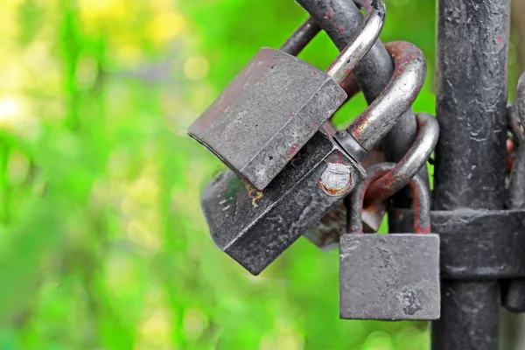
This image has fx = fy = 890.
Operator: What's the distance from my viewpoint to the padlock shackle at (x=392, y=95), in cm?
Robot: Depth: 34.9 cm.
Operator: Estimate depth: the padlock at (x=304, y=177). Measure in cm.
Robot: Its depth is about 34.2 cm.
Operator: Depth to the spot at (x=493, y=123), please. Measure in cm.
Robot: About 36.9 cm from the camera.
